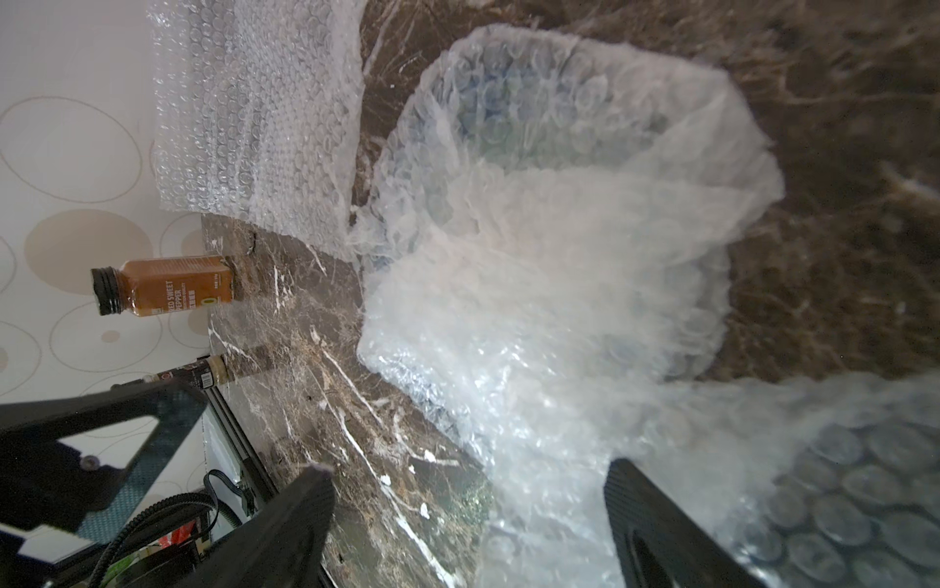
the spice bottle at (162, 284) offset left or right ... 30.8 centimeters to the left
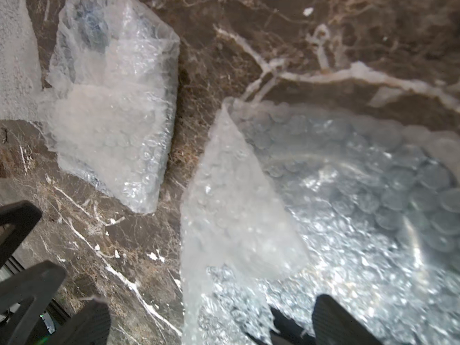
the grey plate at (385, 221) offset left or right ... 8.0 centimeters to the right
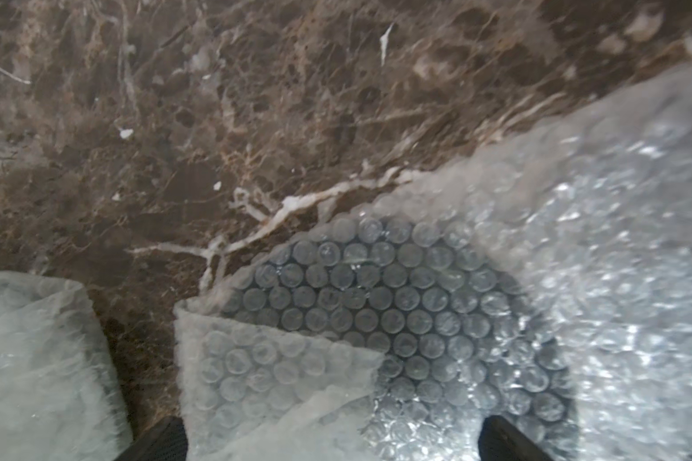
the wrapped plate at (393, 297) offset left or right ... 2.5 centimeters to the right
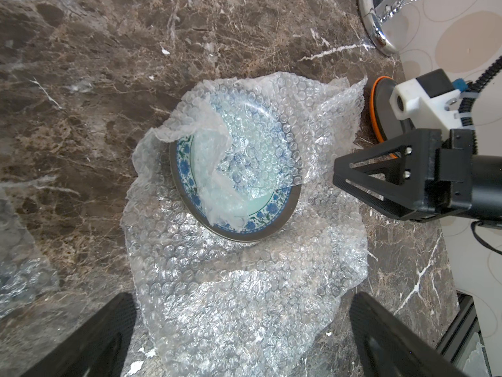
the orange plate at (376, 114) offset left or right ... 22.2 centimeters to the right
